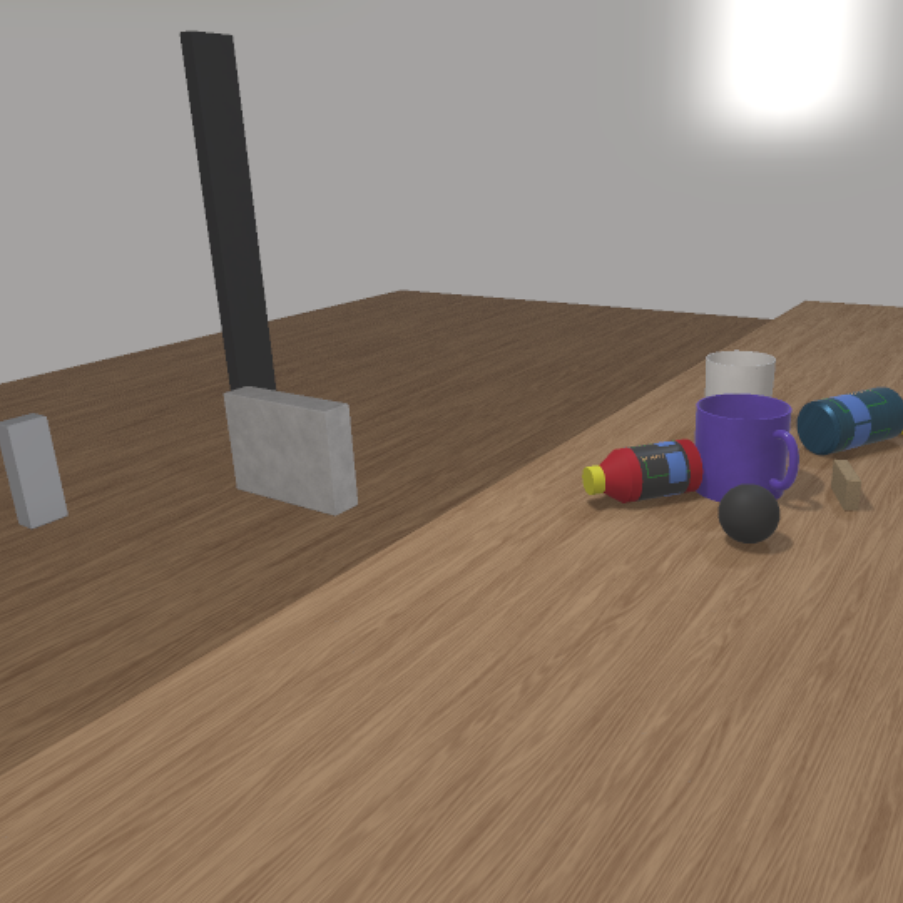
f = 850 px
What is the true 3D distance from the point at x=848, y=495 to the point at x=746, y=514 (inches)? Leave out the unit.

6

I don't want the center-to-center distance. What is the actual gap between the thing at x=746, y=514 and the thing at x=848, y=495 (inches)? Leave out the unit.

4

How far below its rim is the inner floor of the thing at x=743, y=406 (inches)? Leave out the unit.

4

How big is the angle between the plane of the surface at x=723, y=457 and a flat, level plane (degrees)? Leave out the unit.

89

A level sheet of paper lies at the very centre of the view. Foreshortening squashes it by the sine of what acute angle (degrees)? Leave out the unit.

20

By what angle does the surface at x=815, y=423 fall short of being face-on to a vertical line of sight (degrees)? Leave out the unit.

90

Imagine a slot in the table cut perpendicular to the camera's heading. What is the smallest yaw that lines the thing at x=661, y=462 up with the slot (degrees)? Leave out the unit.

16

